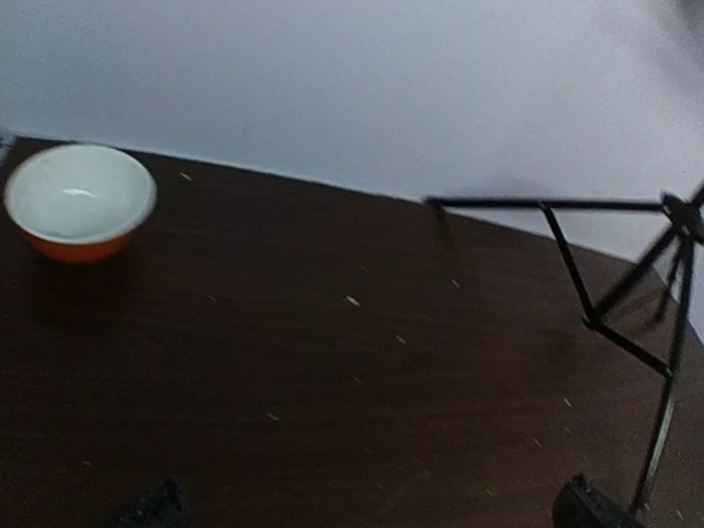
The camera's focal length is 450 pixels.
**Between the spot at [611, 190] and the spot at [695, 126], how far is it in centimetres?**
Best guess: 19.6 centimetres.

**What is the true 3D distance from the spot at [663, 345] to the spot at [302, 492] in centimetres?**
Around 62.4 centimetres.

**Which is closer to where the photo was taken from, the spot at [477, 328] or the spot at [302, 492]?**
Going with the spot at [302, 492].

